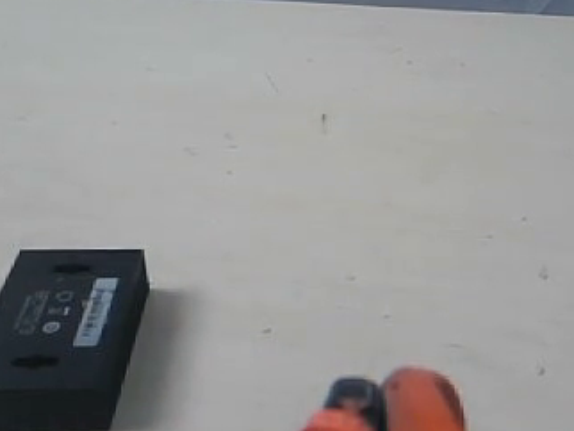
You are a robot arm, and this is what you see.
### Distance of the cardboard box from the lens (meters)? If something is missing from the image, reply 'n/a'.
n/a

